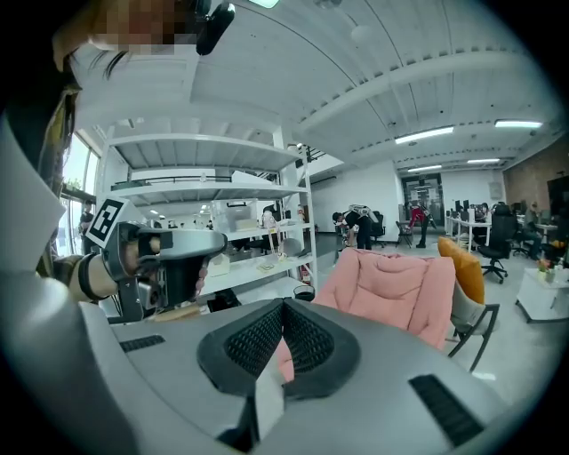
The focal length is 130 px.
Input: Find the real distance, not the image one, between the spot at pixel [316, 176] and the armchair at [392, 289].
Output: 17 ft
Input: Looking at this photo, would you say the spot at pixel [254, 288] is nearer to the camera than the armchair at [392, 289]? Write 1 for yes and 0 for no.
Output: 0
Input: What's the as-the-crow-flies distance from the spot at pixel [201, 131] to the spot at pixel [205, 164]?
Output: 6 ft
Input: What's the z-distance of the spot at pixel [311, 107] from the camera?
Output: 6 ft
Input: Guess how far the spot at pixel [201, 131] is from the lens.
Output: 8 ft
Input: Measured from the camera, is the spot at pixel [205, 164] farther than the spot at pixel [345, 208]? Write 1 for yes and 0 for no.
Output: 0
